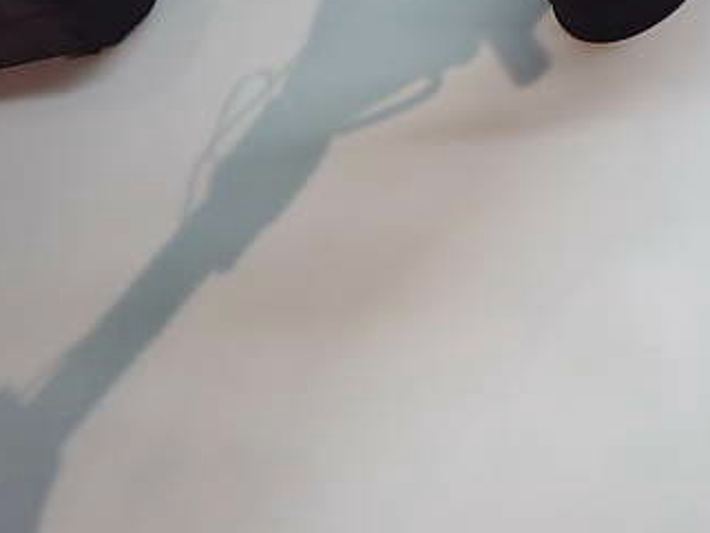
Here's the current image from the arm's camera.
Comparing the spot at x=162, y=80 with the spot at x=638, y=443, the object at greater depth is the spot at x=162, y=80.
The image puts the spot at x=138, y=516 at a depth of 52.3cm.
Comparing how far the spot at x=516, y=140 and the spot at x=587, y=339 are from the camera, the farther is the spot at x=516, y=140.
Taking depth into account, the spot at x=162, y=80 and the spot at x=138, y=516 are 32.4cm apart.
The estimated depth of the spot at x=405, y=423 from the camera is 43.4cm.
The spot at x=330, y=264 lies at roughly 51.7cm from the camera.
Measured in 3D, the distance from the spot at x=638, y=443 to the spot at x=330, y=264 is 20.9cm.
